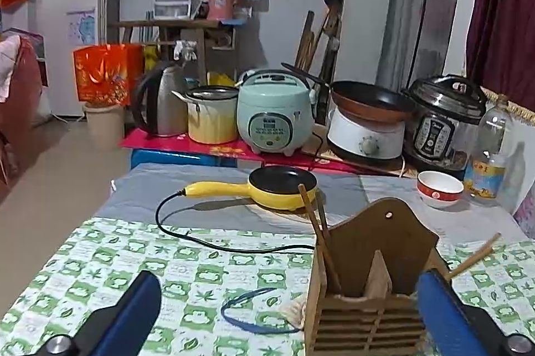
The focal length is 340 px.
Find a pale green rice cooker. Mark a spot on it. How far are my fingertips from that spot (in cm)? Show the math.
Where the fingertips would meet: at (290, 269), depth: about 13.1 cm
Pale green rice cooker: at (275, 117), depth: about 86.2 cm
Forward = object depth - fingertip depth = 86.2 - 13.1 = 73.1 cm
Right of the fingertips: about -3.9 cm
Down from the fingertips: about -19.7 cm
Total distance = sqrt(forward^2 + right^2 + down^2) = sqrt(73.1^2 + (-3.9)^2 + (-19.7)^2) = 75.8 cm
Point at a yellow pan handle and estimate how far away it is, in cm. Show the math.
Location: (204, 187)
Opposite edges: (184, 189), (250, 189)
Apparent size = 250 - 184 = 66 px
True size: about 13.8 cm
Distance = focal length * true size / apparent size = 340 * 13.8 / 66 = 71.1 cm
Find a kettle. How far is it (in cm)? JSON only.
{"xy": [158, 112], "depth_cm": 97.0}
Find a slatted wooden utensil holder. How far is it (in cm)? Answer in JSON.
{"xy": [379, 249], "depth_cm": 36.8}
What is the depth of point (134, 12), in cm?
209.7
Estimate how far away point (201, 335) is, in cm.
38.5
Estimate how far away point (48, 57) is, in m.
1.93
